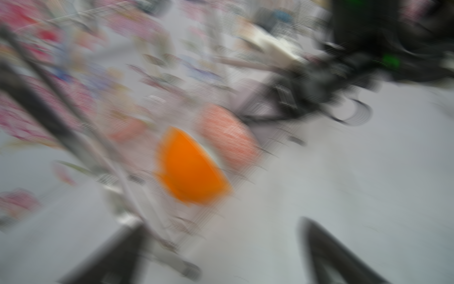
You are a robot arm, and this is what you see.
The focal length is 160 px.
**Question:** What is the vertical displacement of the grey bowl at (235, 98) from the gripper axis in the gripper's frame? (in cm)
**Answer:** up 2.3 centimeters

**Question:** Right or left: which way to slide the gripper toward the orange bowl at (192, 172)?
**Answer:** left

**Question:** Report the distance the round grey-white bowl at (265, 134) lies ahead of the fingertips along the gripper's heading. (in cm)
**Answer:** 17.1 centimeters

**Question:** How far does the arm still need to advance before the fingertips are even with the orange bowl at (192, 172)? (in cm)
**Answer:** 10.1 centimeters

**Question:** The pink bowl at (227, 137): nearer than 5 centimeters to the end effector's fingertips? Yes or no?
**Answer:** no

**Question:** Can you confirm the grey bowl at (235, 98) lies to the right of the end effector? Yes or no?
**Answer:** yes

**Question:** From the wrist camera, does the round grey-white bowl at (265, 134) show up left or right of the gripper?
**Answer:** right

